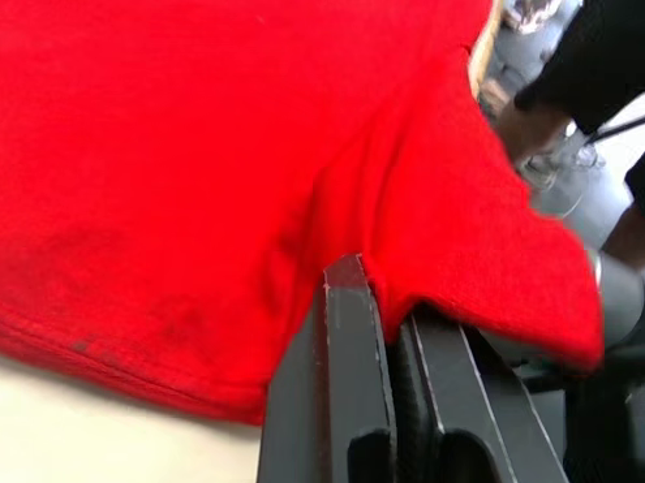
- Checking: how far is the spot at (73, 457) from my camera right now?
- 4.5 inches
- So how far away from us is the spot at (100, 268) in this picture?
- 5.0 inches
- Quick one: the spot at (329, 30) or the spot at (68, 326), which is farther out from the camera?
- the spot at (329, 30)
- Tell me the distance between the camera and the spot at (147, 421).
- 4.8 inches
- What's the depth of the spot at (226, 83) in this frame?
- 7.4 inches
- What depth would a depth sensor at the camera report for the spot at (196, 435)?
- 4.8 inches
- For the log: distance between the spot at (68, 326) and the spot at (196, 435)?
- 1.6 inches
